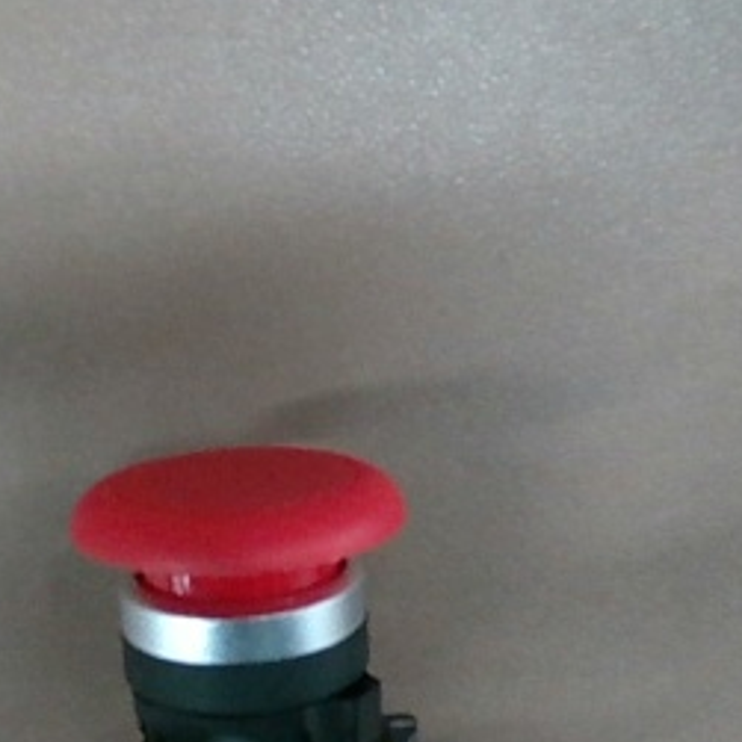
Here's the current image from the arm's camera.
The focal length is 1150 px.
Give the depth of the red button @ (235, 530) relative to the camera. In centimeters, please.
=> 12.7
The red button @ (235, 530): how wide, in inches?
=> 1.5
